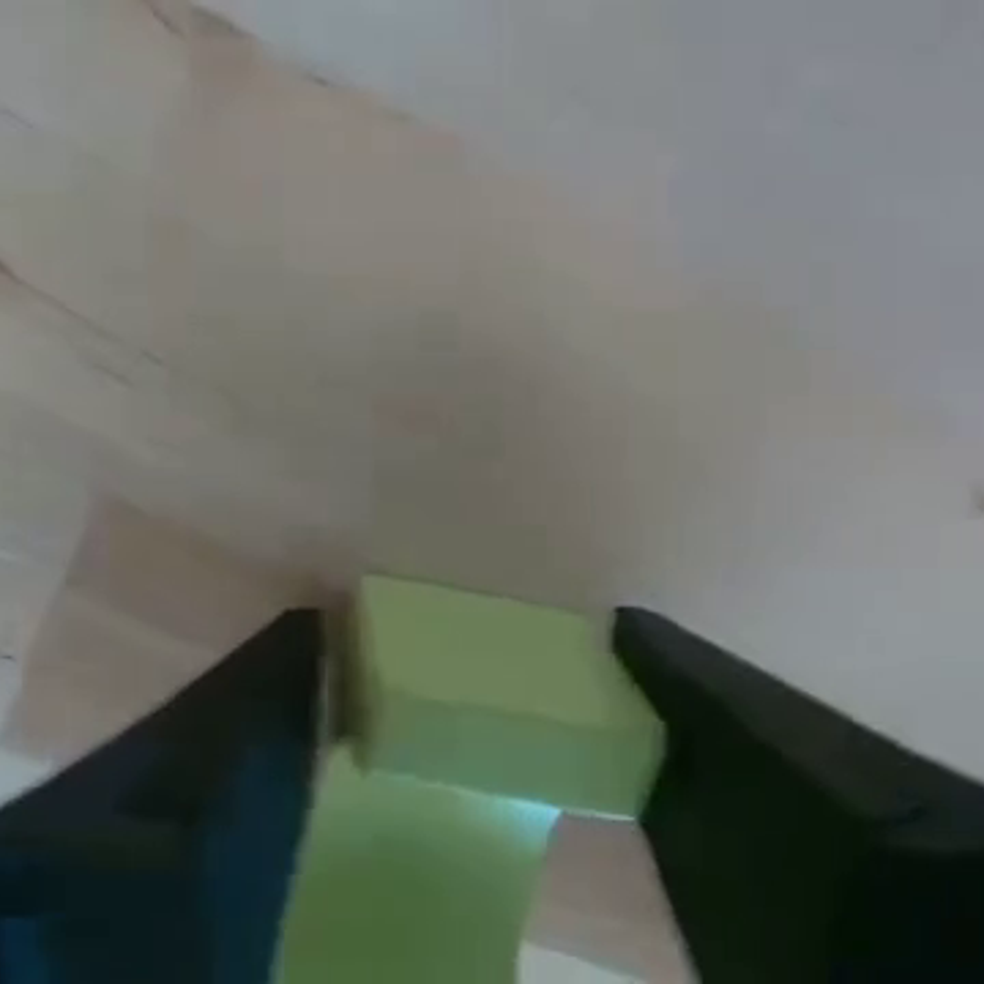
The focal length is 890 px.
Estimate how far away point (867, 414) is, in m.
0.111
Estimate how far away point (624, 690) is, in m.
0.090
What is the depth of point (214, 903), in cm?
6.5
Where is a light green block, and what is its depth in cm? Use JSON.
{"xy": [422, 851], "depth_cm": 8.7}
